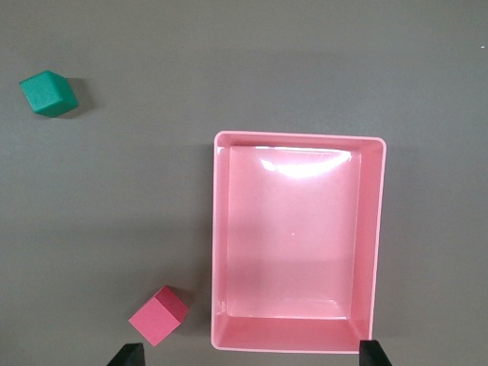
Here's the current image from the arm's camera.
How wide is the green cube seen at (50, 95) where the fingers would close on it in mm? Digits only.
64
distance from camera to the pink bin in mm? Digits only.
612
